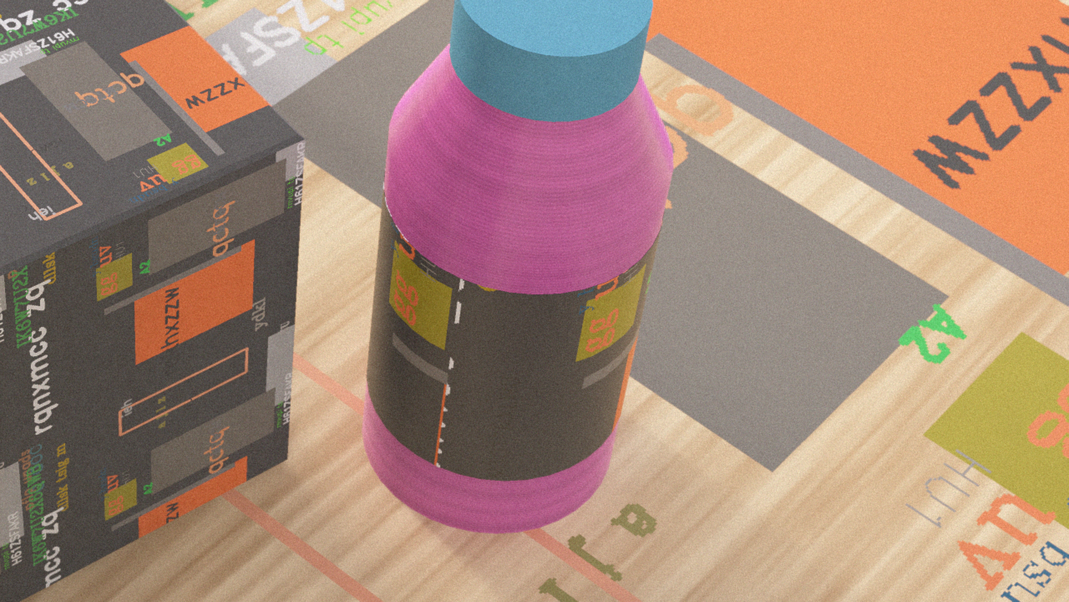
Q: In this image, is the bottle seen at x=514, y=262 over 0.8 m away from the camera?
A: no
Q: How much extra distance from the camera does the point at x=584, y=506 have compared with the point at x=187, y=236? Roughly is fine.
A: 0.06 m
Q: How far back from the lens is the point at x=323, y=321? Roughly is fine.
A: 0.44 m
